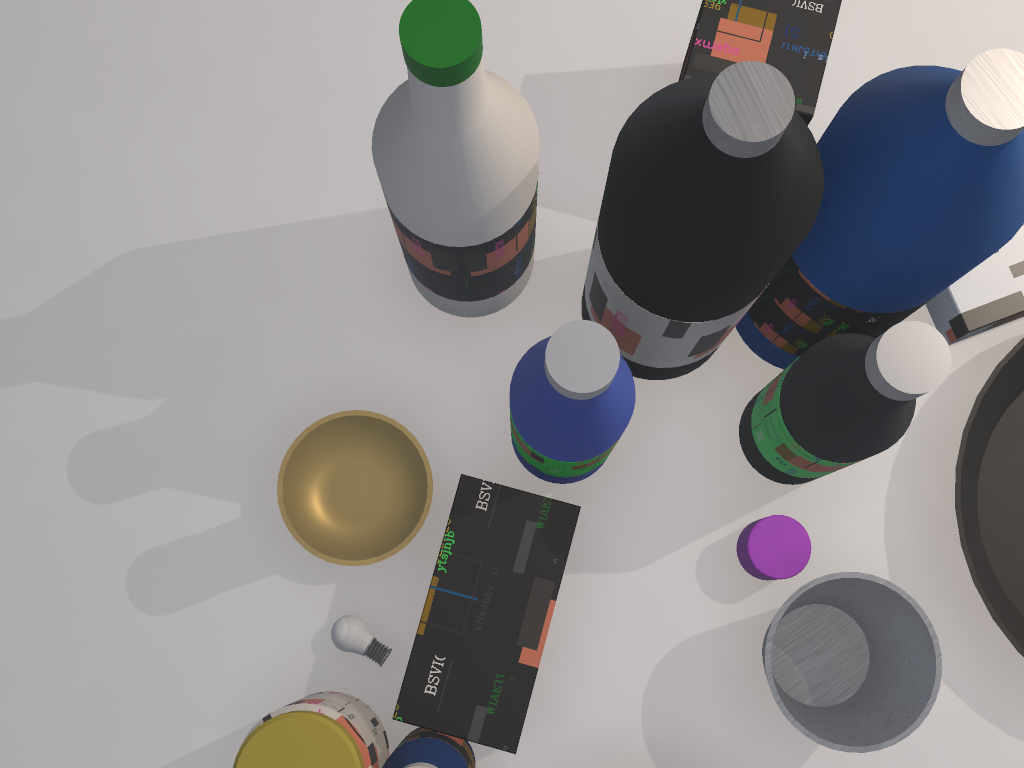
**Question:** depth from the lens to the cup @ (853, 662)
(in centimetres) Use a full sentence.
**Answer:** Looking through the camera, the cup @ (853, 662) is about 70 cm away.

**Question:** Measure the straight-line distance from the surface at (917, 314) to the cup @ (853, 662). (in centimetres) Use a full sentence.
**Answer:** The surface at (917, 314) and the cup @ (853, 662) are 21 cm apart.

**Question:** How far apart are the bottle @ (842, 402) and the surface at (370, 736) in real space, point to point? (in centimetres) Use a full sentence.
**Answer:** The bottle @ (842, 402) and the surface at (370, 736) are 29 cm apart.

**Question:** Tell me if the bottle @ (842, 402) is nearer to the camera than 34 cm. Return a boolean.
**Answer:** False

